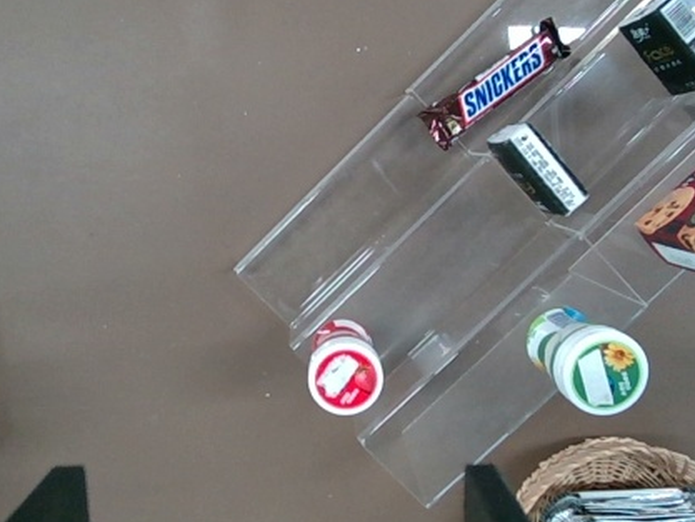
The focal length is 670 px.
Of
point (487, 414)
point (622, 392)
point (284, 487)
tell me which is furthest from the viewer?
point (284, 487)

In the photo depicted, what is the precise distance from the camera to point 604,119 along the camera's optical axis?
0.611 meters

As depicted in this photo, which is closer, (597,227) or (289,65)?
(597,227)

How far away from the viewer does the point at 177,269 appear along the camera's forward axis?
624 millimetres

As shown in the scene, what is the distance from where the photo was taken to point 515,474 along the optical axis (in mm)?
666

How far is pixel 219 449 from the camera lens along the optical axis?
64.4 centimetres

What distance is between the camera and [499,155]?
1.610 ft

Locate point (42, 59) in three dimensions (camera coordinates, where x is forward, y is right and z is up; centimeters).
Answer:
(59.5, -28.0, 18.5)

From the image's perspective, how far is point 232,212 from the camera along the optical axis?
617 mm

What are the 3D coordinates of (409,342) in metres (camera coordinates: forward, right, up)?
(0.633, 0.058, -0.077)

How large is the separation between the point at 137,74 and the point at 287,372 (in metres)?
0.313

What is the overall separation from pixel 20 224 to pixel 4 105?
110mm

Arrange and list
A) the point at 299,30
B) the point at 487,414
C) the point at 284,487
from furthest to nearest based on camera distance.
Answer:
the point at 284,487
the point at 299,30
the point at 487,414

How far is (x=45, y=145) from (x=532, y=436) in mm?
539

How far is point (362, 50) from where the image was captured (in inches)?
23.69

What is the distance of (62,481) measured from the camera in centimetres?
12.9

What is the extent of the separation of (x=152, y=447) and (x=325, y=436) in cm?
16.9

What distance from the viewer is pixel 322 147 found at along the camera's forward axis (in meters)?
0.613

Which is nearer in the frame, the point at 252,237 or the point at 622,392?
the point at 622,392

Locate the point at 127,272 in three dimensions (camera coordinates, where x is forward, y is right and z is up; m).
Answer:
(0.623, -0.210, -0.011)

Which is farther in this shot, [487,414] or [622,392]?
[487,414]

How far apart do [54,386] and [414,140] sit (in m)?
0.417

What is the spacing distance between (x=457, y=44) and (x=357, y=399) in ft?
1.122
